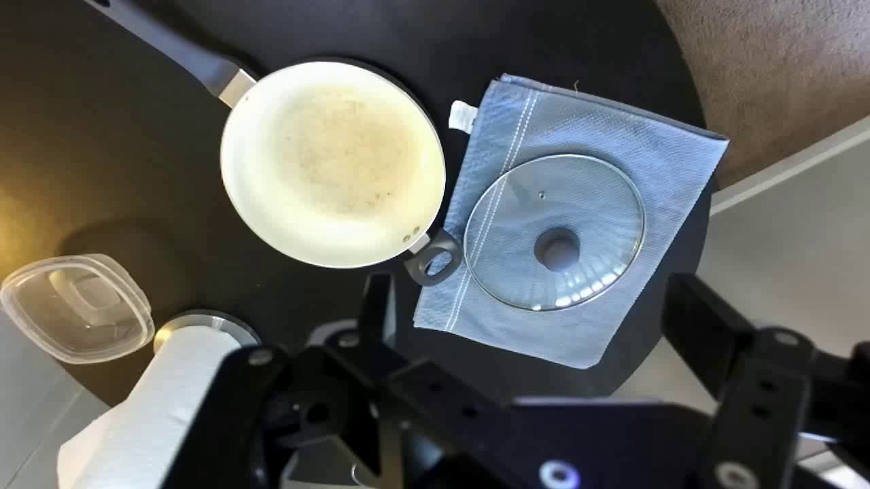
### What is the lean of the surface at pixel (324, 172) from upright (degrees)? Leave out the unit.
89

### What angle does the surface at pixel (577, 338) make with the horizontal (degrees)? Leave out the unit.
2

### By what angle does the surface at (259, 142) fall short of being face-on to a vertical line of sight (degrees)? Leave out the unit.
54

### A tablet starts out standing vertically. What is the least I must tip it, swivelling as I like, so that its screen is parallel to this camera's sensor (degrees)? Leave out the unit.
59

